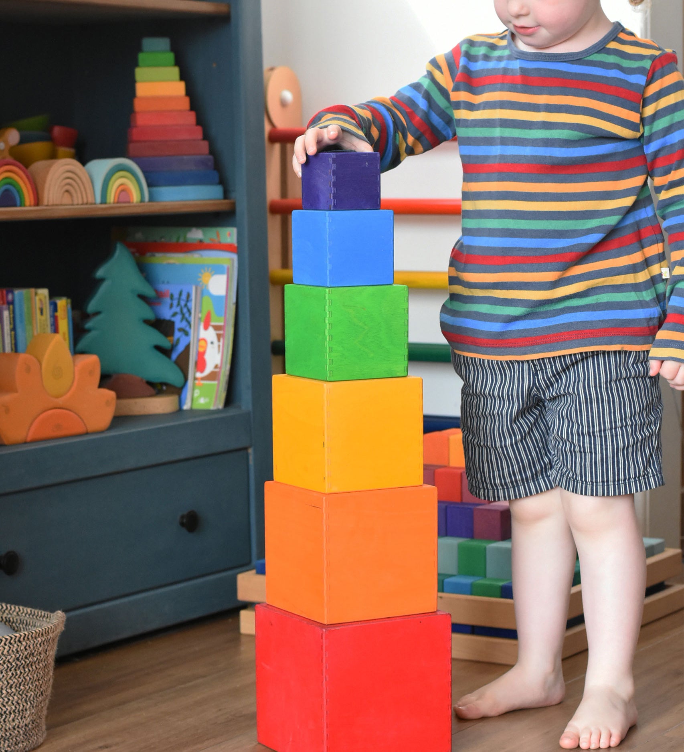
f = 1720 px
Prompt: Compute the depth of the children's book seen at x=210, y=275 in camera coordinates.
Response: 8.0 ft

Prompt: Compute the depth of the stacked block tower seen at x=168, y=130 in camera coordinates.
Response: 8.0 ft

Prompt: Compute the depth of the wooden toy base tray seen at x=506, y=611 in camera coordinates.
Response: 7.2 ft

